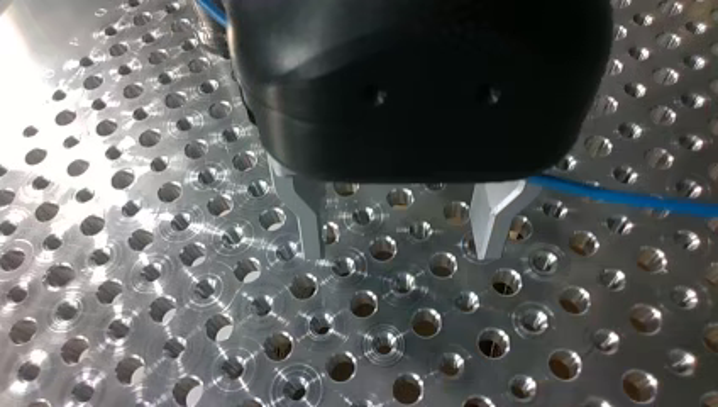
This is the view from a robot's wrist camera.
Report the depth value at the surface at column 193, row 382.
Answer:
15.2 cm.
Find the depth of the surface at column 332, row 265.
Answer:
16.7 cm.
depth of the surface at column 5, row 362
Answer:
15.9 cm.
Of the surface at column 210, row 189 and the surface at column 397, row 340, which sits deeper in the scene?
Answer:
The surface at column 210, row 189.
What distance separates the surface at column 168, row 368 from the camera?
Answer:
15.4 cm.
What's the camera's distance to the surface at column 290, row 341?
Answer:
15.7 cm.
